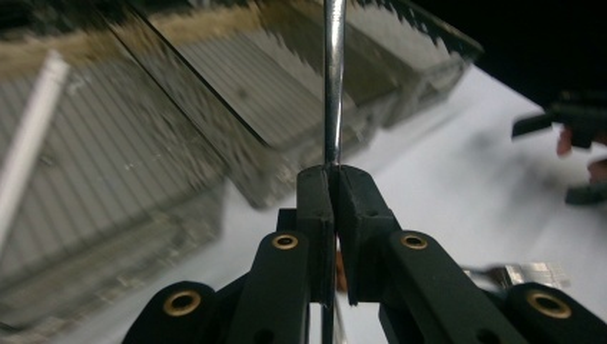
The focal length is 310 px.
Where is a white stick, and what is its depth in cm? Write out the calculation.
Pixel: (26, 145)
Edge pixels: (10, 147), (37, 157)
Apparent size = sqrt((37 - 10)^2 + (157 - 147)^2) = 29 px
True size: about 2.2 cm
Distance = focal length * true size / apparent size = 310 * 2.2 / 29 = 23.5 cm
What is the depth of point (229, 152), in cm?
24.0
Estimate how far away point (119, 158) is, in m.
0.25
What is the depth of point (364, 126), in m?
0.28
